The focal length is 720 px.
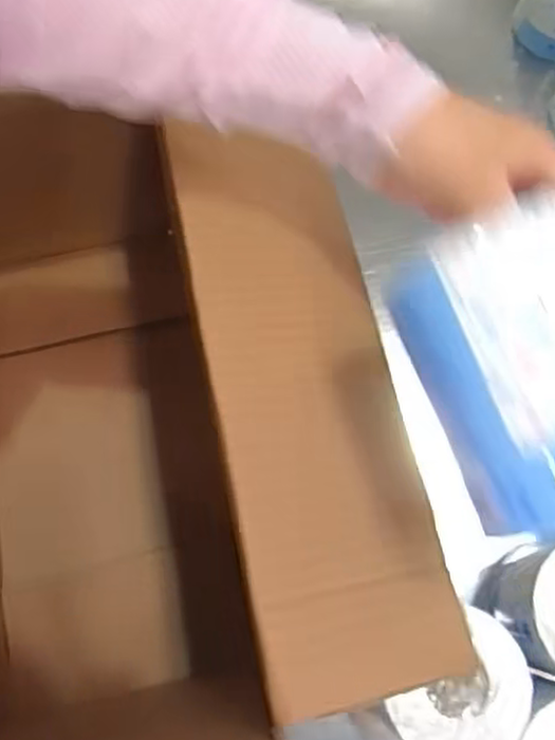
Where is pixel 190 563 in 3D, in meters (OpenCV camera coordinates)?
(-0.075, 0.162, 0.631)

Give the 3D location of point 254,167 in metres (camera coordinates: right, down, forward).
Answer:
(-0.014, -0.121, 0.418)

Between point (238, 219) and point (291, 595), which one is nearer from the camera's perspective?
point (291, 595)

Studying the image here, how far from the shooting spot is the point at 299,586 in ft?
1.103

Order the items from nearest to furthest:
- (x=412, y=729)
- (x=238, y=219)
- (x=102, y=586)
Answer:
(x=238, y=219), (x=412, y=729), (x=102, y=586)

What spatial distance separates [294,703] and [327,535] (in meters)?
0.070

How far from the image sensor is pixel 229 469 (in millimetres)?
343

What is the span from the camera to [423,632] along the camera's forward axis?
349 mm

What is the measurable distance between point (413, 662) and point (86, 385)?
16.59 inches

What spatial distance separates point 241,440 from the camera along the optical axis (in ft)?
1.152

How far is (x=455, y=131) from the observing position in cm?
31.0

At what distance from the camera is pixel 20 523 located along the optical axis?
0.636 metres

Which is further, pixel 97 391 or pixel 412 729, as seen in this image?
pixel 97 391

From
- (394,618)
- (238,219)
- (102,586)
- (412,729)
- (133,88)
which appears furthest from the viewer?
(102,586)

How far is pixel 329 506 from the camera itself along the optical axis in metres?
0.357

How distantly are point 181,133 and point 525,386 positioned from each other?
0.240 metres

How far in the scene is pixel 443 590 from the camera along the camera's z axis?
0.360m

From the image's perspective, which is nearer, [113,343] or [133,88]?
[133,88]

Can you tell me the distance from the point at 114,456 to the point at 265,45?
1.456ft

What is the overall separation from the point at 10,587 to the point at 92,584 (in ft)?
0.225

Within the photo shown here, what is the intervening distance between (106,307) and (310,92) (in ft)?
1.369

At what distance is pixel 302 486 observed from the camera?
355mm

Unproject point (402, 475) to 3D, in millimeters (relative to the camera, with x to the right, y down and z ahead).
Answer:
(62, 51, 375)
